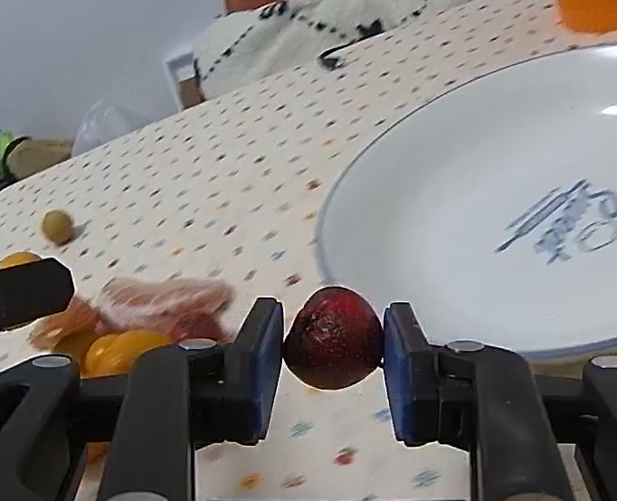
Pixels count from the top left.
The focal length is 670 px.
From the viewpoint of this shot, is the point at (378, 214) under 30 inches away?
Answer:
yes
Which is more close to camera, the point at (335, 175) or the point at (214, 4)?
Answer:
The point at (335, 175) is the nearer one.
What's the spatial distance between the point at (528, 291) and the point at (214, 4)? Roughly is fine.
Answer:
That's roughly 66 inches.
